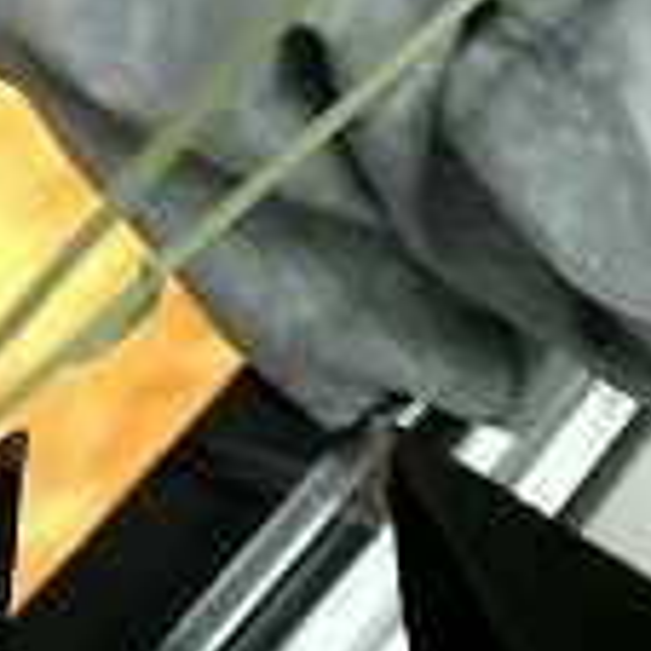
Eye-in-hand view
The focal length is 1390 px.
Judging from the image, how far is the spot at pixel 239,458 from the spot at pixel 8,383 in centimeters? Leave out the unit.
6.8

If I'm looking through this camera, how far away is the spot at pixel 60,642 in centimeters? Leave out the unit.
35.3

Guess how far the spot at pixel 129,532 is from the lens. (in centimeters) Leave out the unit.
36.1

